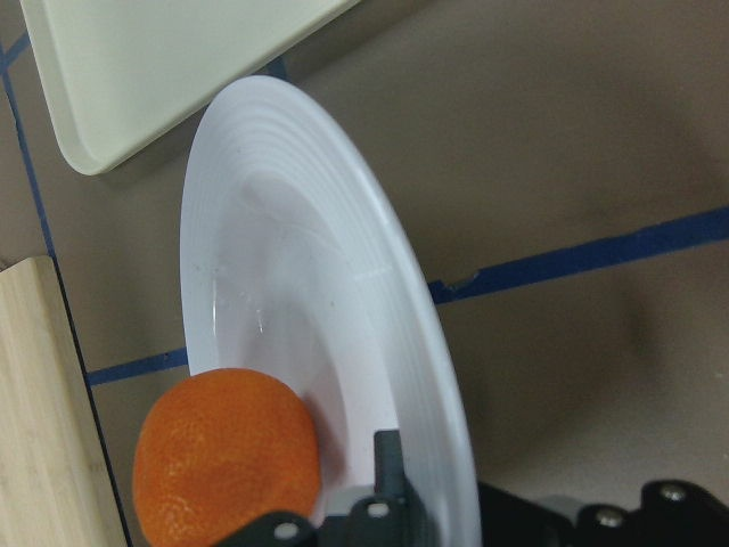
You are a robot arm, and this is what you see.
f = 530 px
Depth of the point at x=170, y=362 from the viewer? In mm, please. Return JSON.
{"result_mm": 324}
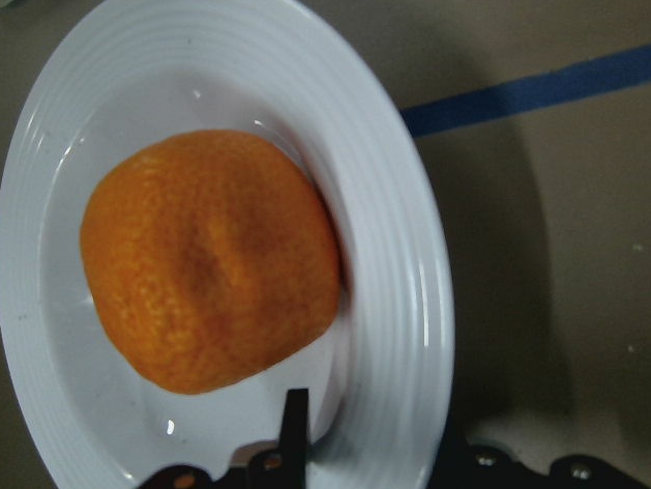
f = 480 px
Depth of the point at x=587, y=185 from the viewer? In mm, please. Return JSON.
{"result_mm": 128}
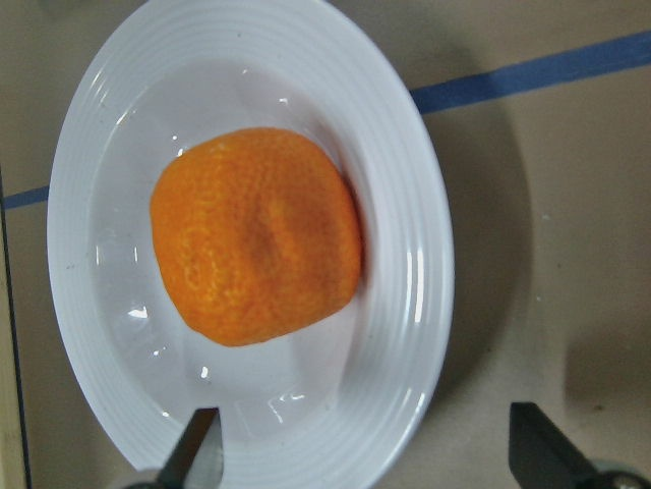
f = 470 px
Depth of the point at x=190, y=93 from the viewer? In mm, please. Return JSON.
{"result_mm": 209}
